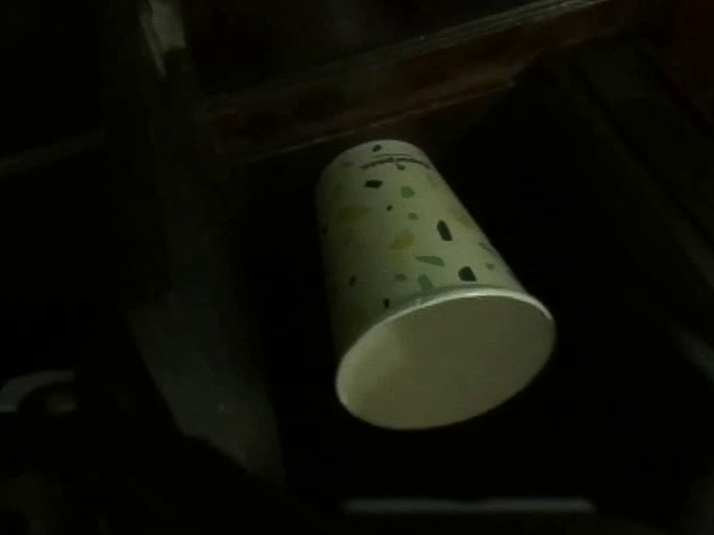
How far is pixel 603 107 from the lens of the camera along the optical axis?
378 mm

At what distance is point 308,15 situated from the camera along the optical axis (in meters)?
0.358

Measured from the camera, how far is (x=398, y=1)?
0.366m

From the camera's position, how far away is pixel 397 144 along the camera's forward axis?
0.405 m

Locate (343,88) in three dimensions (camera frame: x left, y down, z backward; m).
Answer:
(0.007, -0.082, -0.384)

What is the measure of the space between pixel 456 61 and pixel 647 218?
0.361ft

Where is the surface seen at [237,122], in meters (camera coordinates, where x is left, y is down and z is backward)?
(0.055, -0.066, -0.380)

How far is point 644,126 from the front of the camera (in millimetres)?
365

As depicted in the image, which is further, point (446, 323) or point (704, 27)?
point (704, 27)

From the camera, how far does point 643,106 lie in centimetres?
37.2

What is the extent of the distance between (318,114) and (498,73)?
0.084 meters

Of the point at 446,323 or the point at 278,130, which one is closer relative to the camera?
the point at 446,323

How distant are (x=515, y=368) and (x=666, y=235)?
7.6 centimetres

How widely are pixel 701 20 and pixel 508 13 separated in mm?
91

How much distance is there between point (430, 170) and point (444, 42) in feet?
0.192

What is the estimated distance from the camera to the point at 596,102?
381 millimetres

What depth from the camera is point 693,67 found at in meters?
0.430

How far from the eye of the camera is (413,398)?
355mm

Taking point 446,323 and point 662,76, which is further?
point 662,76

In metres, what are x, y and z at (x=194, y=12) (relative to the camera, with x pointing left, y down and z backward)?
(0.068, -0.107, -0.343)

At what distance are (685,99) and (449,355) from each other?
5.67 inches
